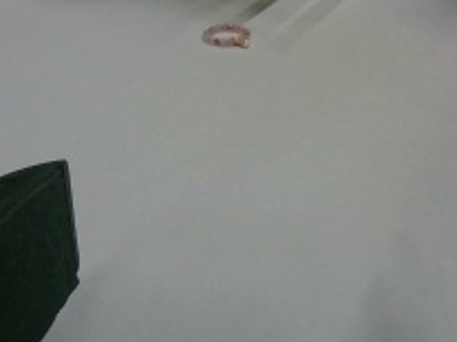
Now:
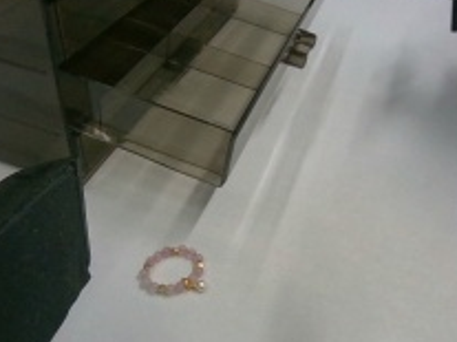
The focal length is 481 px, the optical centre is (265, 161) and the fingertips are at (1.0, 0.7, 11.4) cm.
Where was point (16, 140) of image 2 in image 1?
out of view
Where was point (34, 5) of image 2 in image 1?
out of view
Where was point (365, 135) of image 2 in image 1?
out of view
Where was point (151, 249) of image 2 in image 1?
[213, 23]
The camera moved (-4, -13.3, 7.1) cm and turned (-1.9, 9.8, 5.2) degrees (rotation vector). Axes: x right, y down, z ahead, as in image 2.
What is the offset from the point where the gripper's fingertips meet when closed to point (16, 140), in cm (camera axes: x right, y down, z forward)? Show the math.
In image 1: out of view, so can't triangulate
Depth ~ 23.6 cm
Right of the camera = (x - centre x) * depth / focal length = (16 - 265) * 23.6 / 481 = -12.2 cm
Down from the camera = (y - centre y) * depth / focal length = (140 - 161) * 23.6 / 481 = -1.0 cm
From the fingertips = (right, down, depth) - fingertips = (-12.2, -1.0, 23.6) - (1.0, 0.7, 11.4) = (-13.2, -1.7, 12.2) cm
Between the fingers? no
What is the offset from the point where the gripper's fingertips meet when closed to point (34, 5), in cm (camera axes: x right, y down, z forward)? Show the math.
In image 1: out of view, so can't triangulate
Depth ~ 18.0 cm
Right of the camera = (x - centre x) * depth / focal length = (34 - 265) * 18.0 / 481 = -8.6 cm
Down from the camera = (y - centre y) * depth / focal length = (5 - 161) * 18.0 / 481 = -5.8 cm
From the fingertips = (right, down, depth) - fingertips = (-8.6, -5.8, 18.0) - (1.0, 0.7, 11.4) = (-9.6, -6.5, 6.6) cm
Between the fingers? no
